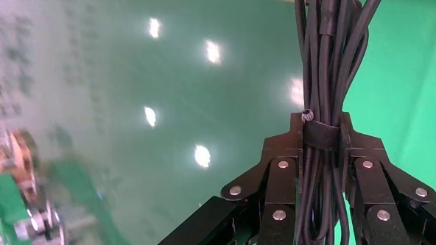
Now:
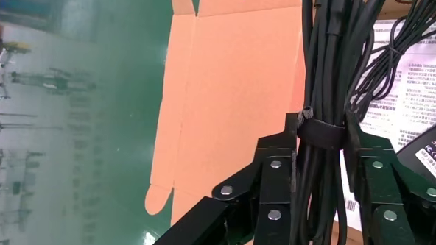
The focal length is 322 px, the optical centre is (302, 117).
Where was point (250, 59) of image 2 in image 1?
out of view
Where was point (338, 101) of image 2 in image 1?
moved
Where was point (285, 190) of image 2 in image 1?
on the gripper
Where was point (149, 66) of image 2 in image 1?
out of view
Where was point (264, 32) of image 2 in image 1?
out of view
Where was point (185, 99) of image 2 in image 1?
out of view
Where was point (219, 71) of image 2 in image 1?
out of view
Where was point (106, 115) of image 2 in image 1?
out of view
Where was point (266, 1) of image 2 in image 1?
out of view
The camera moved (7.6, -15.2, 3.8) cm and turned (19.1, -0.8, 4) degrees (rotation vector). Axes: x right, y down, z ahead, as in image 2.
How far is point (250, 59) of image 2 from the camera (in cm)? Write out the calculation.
Same point in image 1: out of view, so can't triangulate
Estimated depth ≈ 33.8 cm
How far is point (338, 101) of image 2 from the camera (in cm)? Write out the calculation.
Same point in image 1: it moved, so can't triangulate
Estimated depth ≈ 15.1 cm
